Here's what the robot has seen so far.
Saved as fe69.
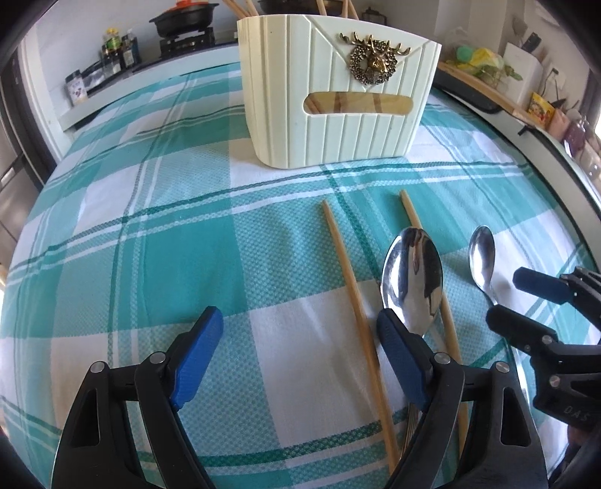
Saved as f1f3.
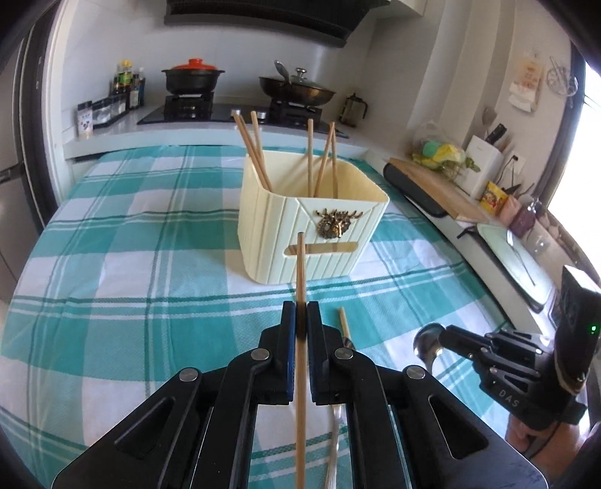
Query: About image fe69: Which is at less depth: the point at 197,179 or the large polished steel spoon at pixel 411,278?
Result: the large polished steel spoon at pixel 411,278
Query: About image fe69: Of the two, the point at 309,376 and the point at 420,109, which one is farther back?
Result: the point at 420,109
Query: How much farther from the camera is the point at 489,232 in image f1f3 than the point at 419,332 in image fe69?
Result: 0.347 meters
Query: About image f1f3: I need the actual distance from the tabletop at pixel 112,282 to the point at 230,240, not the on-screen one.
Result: 0.178 meters
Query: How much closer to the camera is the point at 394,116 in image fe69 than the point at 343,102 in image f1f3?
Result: 0.957 meters
